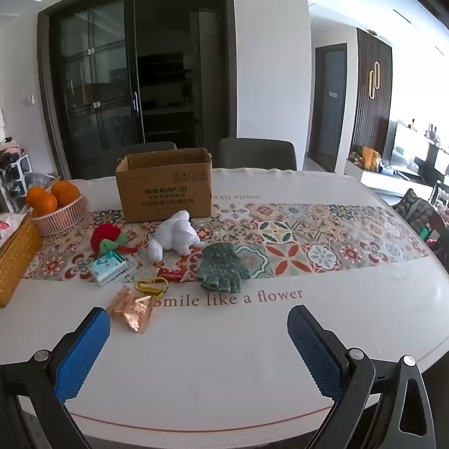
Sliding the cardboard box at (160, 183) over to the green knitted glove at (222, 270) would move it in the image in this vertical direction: down.
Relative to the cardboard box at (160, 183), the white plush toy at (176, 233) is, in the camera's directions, 45 millimeters right, 122 millimeters down and 51 millimeters back.
